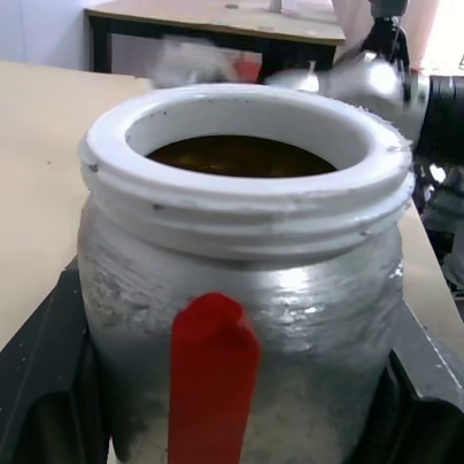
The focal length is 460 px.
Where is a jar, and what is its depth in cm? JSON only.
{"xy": [303, 249], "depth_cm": 5.2}
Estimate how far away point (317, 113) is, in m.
0.068
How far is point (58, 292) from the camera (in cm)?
7.2
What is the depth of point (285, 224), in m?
0.051
